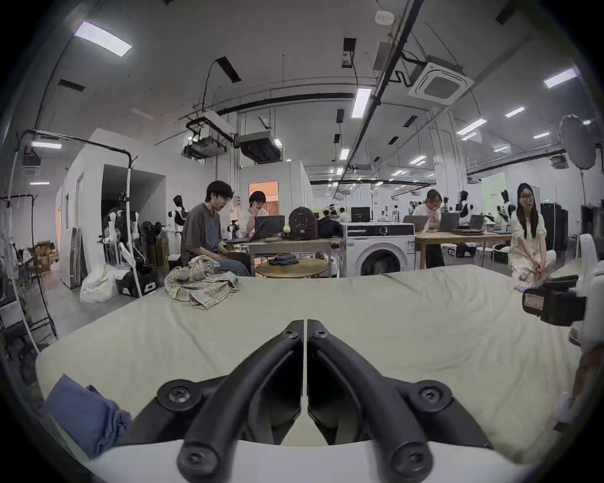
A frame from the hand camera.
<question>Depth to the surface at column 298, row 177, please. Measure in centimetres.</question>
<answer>Estimated at 605.0 centimetres.</answer>
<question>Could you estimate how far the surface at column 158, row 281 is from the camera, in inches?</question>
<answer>82.1 inches, roughly.</answer>
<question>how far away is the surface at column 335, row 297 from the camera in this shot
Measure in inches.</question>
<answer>Approximately 26.7 inches.</answer>
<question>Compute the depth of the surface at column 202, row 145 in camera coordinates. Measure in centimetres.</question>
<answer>Approximately 433.8 centimetres.</answer>
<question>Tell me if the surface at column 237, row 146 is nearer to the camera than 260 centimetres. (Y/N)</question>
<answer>N.</answer>
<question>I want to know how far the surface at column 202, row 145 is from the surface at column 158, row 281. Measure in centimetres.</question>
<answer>Best guess: 425.6 centimetres.</answer>
